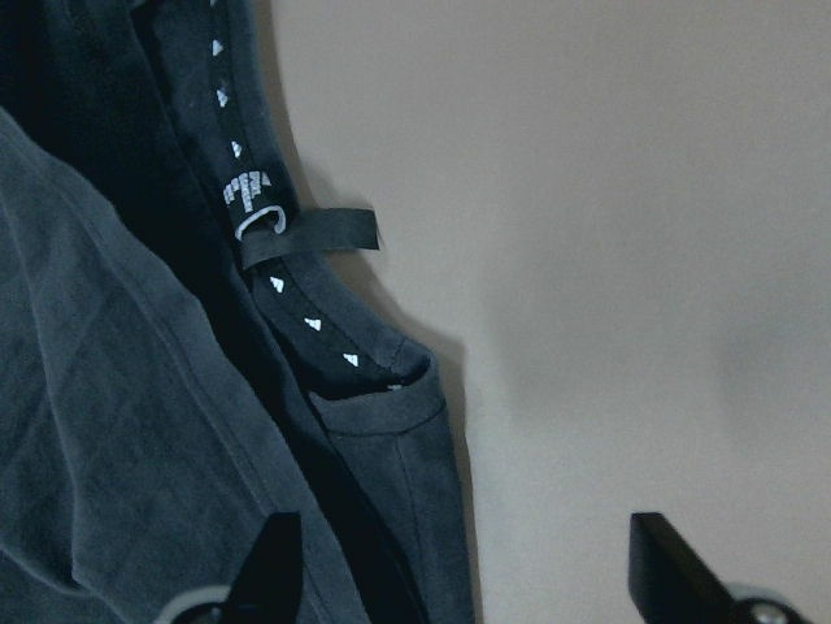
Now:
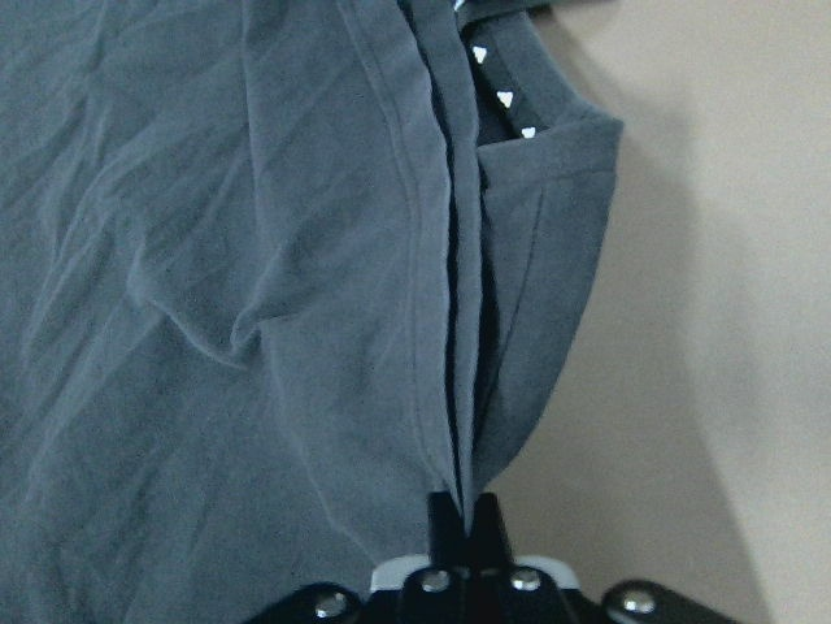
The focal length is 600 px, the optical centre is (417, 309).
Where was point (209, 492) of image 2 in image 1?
out of view
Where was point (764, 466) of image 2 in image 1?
out of view
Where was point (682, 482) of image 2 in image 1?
out of view
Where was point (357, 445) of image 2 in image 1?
out of view
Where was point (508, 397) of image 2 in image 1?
out of view
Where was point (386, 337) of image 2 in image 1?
out of view
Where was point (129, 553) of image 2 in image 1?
out of view
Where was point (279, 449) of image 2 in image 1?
out of view
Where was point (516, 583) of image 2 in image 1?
on the gripper
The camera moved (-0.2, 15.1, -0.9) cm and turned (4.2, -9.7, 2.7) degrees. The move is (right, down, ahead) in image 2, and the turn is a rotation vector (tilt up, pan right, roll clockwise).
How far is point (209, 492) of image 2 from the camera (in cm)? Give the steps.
Same point in image 1: out of view, so can't triangulate
Estimated depth ≈ 22.5 cm
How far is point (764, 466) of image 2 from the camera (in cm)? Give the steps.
Same point in image 1: out of view, so can't triangulate
Estimated depth ≈ 17.2 cm
